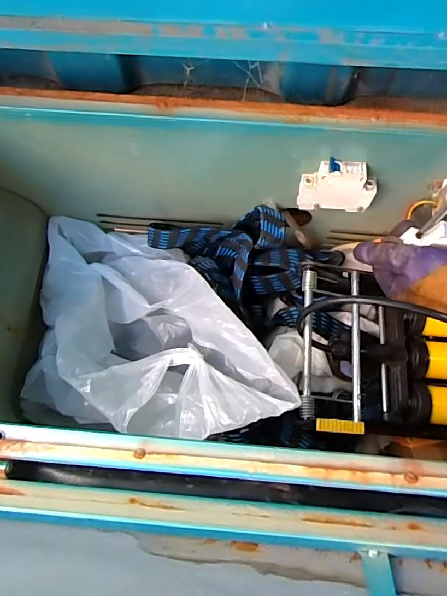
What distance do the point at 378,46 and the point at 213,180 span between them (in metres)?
0.21

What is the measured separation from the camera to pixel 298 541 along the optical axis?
0.822 ft

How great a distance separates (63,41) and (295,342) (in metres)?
0.38

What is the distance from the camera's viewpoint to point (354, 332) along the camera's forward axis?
474mm

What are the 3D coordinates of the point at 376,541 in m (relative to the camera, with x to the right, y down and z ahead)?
(0.091, 0.144, 0.250)

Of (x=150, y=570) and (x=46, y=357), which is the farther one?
(x=46, y=357)

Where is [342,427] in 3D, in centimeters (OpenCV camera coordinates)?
(11.6, 12.7, 41.2)

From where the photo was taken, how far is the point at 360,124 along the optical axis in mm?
356

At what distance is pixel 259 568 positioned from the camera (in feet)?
0.82

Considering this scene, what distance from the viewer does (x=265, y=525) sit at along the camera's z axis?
252 millimetres

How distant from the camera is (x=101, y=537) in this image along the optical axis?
26.0cm

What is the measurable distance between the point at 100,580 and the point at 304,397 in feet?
0.84

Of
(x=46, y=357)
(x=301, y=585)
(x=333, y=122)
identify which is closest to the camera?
(x=301, y=585)

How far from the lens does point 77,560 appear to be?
0.25 metres

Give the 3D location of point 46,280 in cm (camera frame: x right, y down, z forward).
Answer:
(-24.5, -2.4, 58.4)

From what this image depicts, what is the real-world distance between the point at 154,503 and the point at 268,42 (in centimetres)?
33.5

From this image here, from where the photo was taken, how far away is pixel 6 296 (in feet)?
1.68

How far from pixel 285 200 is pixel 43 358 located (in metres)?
0.35

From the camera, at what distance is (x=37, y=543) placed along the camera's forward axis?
25.6cm

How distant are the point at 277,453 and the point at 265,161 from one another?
0.954 ft

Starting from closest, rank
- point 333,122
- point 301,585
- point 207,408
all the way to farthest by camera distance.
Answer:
1. point 301,585
2. point 333,122
3. point 207,408

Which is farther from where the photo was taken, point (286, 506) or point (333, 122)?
point (333, 122)

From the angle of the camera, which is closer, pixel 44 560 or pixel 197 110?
pixel 44 560
